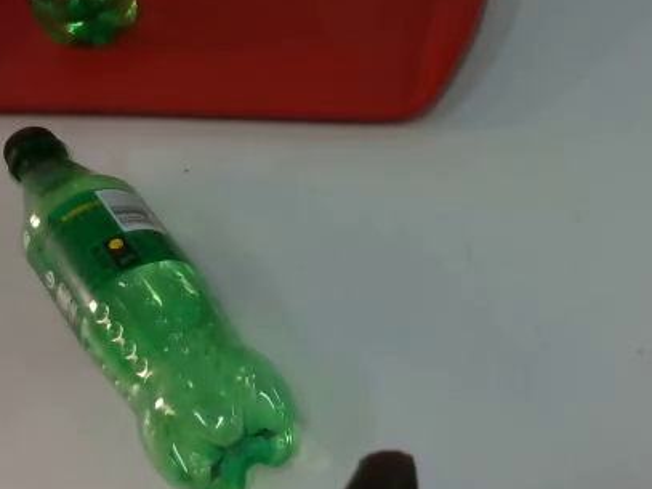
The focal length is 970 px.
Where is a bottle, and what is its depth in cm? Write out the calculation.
Location: (210, 403)
Opposite edges: (82, 342), (196, 271)
Span in the image = sqrt((196 - 82)^2 + (342 - 271)^2) = 134 px
Physical span ≈ 5.7 cm
Depth = focal length * physical span / span in the image = 970 * 5.7 / 134 = 41.3 cm
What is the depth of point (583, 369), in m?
0.456
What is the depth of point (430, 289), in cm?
49.2
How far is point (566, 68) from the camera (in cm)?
59.4
